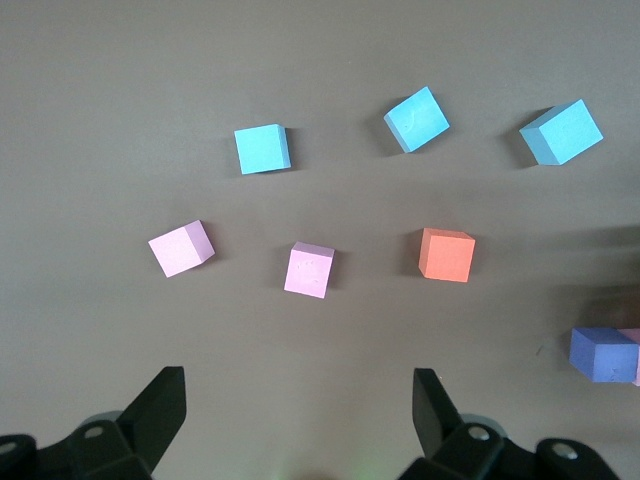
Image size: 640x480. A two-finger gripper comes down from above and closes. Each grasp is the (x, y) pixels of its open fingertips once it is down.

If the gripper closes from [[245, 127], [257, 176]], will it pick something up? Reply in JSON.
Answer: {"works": true}

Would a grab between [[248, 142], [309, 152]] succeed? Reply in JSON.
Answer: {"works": false, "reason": "finger_hits_object"}

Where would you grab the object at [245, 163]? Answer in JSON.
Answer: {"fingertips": [[252, 122], [283, 176]]}

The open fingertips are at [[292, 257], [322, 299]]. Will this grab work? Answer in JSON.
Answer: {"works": false, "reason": "finger_hits_object"}

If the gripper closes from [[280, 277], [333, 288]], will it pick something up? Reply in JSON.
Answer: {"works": true}

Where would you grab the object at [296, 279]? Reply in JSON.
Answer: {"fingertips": [[284, 262], [336, 273]]}

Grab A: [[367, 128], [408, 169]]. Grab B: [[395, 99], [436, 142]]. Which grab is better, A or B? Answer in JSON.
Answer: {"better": "B", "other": "slips"}

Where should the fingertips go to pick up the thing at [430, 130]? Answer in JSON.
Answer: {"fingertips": [[388, 139], [440, 104]]}

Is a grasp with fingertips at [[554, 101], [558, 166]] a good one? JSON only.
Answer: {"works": true}

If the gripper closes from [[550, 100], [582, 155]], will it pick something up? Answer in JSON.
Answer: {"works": true}

